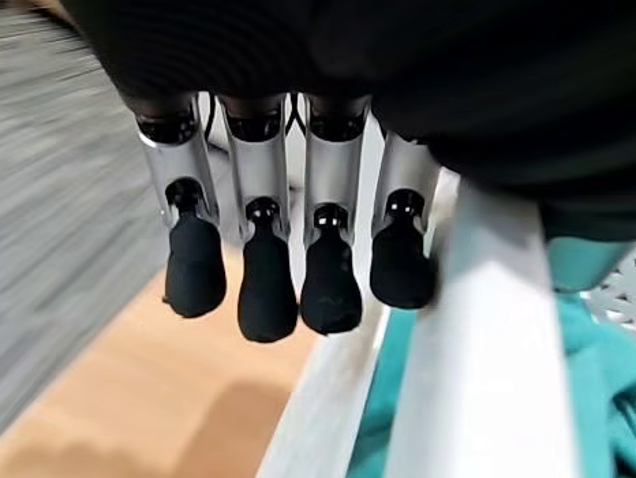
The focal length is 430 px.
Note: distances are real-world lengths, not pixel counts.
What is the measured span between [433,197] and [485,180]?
30 millimetres

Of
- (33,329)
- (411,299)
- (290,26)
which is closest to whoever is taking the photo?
(290,26)

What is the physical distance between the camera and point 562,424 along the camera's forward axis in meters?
0.058

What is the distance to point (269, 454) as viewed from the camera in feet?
0.391

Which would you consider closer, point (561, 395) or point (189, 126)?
point (561, 395)

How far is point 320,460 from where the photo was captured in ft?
0.317

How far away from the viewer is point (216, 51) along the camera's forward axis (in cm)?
6.4

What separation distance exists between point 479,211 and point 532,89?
0.102ft

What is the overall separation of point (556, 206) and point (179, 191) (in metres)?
0.095

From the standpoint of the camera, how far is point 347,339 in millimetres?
130

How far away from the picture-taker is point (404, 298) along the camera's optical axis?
0.287 feet

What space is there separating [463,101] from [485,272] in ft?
0.096

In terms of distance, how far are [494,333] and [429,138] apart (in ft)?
0.106

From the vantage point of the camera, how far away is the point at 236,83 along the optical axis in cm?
7.0

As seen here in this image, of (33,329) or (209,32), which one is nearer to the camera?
(209,32)

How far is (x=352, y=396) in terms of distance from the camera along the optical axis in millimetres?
102

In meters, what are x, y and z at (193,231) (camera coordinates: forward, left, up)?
(0.119, 0.035, 0.002)

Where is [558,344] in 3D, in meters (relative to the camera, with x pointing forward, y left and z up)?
(0.067, -0.038, -0.017)

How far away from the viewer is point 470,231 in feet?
0.258

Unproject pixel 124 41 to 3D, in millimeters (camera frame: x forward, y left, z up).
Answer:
(64, 29, 29)

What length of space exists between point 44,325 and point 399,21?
2.652 ft

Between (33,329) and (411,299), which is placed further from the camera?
(33,329)

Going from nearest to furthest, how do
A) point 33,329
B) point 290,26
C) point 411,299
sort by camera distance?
1. point 290,26
2. point 411,299
3. point 33,329
